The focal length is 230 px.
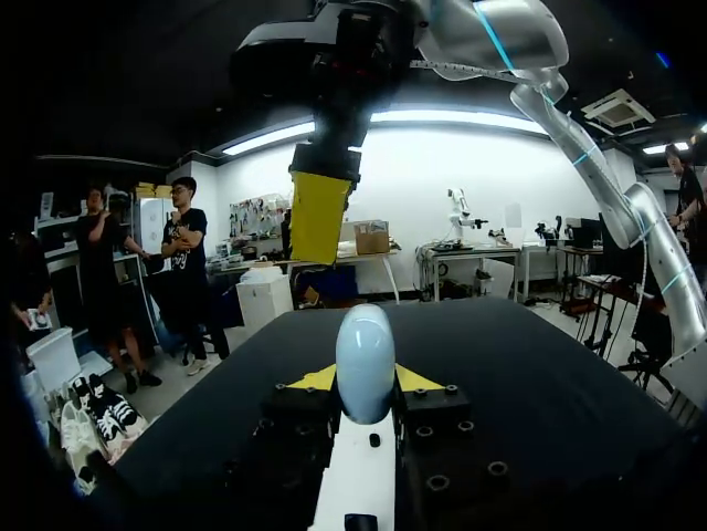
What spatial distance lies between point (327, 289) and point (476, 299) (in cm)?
223.2

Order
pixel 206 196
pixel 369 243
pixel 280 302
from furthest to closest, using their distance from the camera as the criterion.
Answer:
pixel 206 196, pixel 369 243, pixel 280 302

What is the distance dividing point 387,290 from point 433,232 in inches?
38.72

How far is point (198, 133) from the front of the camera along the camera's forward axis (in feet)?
7.690

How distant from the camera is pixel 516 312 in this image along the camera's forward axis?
1.619 feet

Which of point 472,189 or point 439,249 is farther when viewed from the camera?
point 472,189

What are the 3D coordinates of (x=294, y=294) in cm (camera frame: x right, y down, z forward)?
(-90.3, 19.5, 270.4)

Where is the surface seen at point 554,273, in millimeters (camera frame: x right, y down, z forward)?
(2922, -76, 2848)

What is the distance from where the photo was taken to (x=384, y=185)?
2875 millimetres

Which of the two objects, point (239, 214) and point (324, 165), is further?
point (239, 214)

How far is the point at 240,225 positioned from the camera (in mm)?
3155

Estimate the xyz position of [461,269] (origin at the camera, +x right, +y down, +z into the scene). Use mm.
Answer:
(1244, -125, 3000)

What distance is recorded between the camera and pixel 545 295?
8.553 ft

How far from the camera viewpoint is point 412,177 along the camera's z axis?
281.7 cm

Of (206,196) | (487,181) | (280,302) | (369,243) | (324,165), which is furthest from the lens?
(206,196)

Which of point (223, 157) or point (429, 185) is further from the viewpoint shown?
point (223, 157)

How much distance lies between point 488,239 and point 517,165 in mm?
1373

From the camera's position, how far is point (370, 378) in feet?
0.274

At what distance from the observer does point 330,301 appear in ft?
8.890

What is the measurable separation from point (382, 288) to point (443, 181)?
1.647 m

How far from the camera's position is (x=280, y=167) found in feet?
9.756

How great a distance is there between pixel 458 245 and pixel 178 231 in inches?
98.60

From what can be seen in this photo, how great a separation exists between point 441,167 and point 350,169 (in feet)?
10.386
